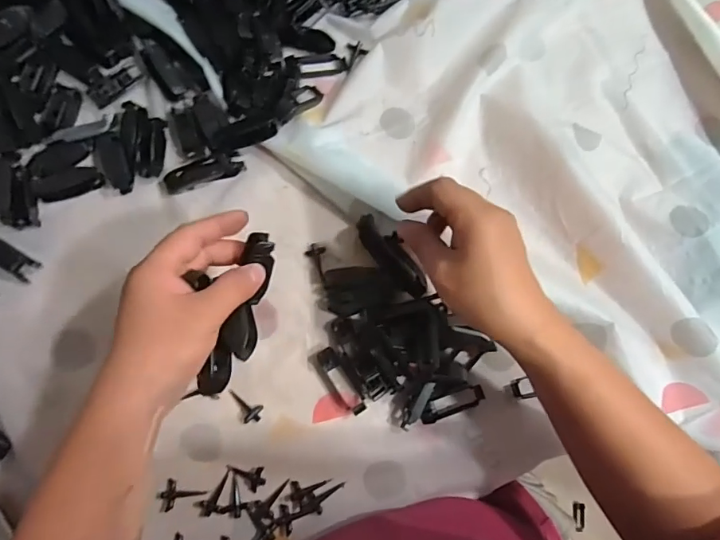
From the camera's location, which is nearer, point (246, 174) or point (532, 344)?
point (532, 344)

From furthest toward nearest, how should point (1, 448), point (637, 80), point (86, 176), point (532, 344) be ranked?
point (637, 80) → point (86, 176) → point (1, 448) → point (532, 344)

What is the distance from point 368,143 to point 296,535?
12.53 inches

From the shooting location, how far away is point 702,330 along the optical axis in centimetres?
35.2

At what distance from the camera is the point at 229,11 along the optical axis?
1.290 ft

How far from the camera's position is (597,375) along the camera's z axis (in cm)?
28.4

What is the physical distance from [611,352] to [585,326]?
0.028 m

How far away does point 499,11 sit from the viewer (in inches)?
16.82

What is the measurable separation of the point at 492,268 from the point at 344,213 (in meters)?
0.163

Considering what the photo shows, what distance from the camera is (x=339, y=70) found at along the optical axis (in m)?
0.425

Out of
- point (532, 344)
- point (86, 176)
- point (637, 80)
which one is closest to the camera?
point (532, 344)

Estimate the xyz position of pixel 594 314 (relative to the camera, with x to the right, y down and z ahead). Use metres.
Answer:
(0.186, 0.035, 0.359)

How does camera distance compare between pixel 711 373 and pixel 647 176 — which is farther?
pixel 647 176

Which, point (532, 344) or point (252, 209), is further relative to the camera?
point (252, 209)

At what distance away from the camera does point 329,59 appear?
42.3cm

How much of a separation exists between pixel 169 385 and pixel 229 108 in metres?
0.235

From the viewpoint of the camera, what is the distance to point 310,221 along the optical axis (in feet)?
1.314

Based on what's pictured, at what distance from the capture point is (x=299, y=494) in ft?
1.175

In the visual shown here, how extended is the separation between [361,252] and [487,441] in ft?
0.628

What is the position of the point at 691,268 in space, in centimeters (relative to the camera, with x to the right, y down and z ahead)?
(29.4, -0.1, 39.9)

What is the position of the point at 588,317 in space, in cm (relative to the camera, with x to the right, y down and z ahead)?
(18.1, 3.7, 35.8)

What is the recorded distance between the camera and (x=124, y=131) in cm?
38.4

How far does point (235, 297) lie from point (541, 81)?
13.83 inches
